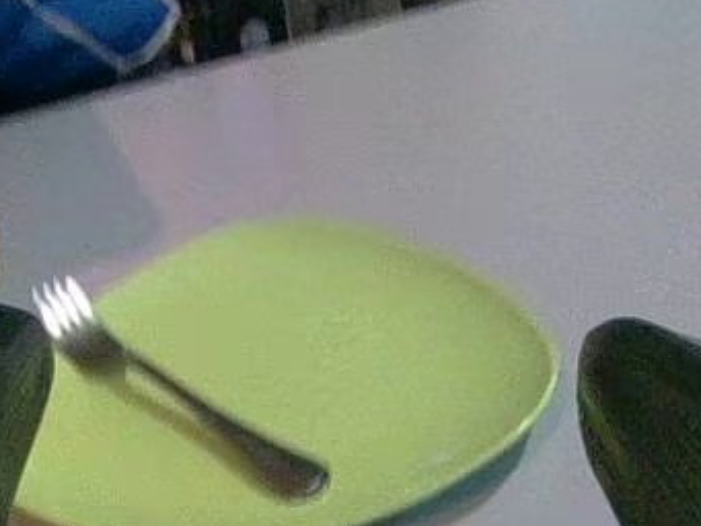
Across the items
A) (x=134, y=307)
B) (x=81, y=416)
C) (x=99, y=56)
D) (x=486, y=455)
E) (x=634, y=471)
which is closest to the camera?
(x=634, y=471)

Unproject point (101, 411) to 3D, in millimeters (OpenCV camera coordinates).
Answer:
(-95, 57, 309)

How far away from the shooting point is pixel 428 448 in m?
0.278

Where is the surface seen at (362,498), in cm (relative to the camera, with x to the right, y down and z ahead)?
(0.3, 7.3, 26.1)

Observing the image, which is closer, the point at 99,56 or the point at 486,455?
the point at 486,455

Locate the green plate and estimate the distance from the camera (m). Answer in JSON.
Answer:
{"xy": [375, 368], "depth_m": 0.324}

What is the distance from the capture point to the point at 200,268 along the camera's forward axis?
0.409 metres

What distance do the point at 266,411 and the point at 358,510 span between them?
0.221 ft

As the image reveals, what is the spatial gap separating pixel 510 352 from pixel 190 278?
0.534ft

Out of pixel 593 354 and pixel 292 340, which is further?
pixel 292 340

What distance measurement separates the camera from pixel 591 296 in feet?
1.161

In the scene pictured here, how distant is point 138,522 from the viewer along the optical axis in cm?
25.5

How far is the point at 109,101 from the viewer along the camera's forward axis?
2.506 feet

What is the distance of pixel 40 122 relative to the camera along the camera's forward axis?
74.0 cm

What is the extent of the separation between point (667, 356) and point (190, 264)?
0.342 m

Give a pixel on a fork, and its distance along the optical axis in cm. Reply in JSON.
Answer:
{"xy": [181, 391], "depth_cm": 31.5}

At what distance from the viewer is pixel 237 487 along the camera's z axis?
27.1 cm

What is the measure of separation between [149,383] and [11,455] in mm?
246

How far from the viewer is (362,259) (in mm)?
395
